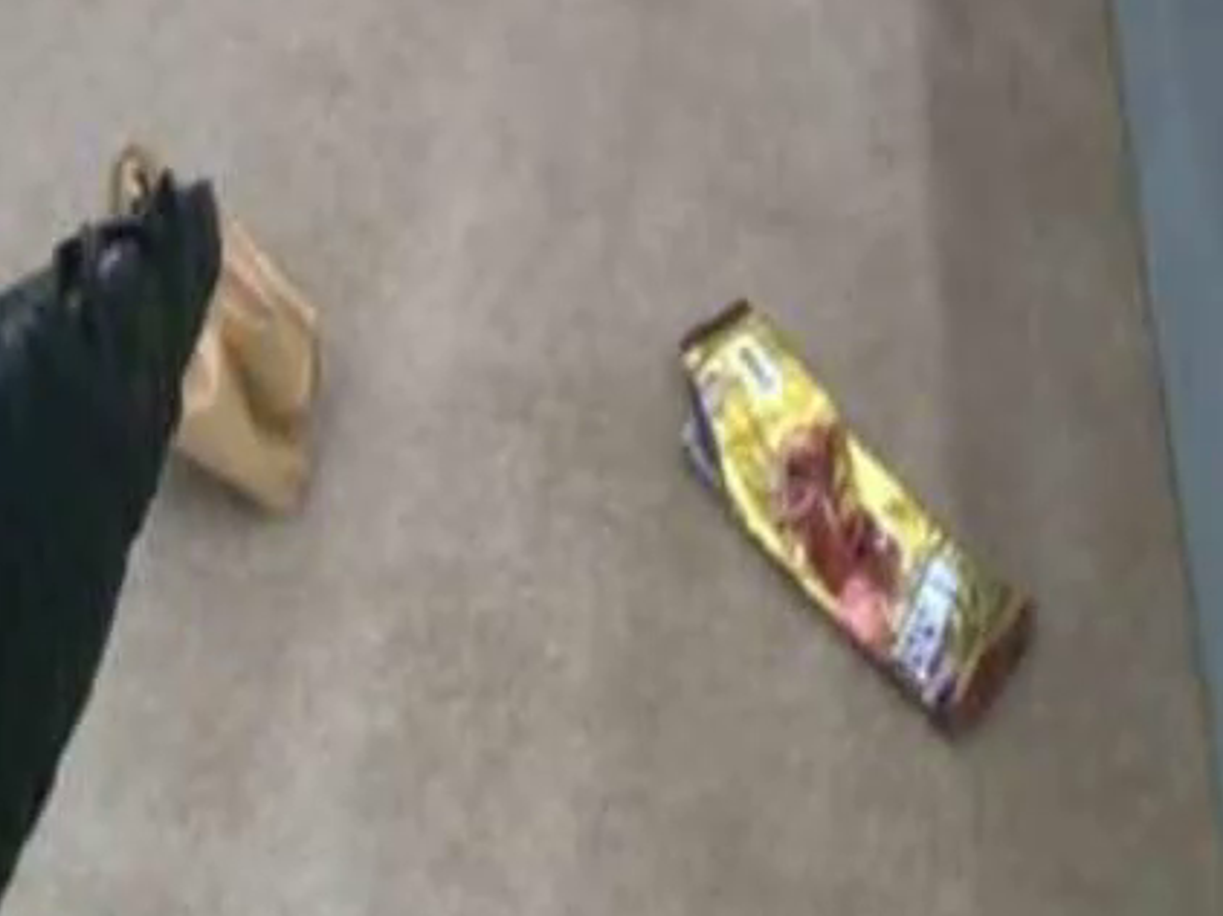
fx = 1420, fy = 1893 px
estimated width of the gold snack wrapper - 7.1cm.
depth reading for the gold snack wrapper - 70.6cm.
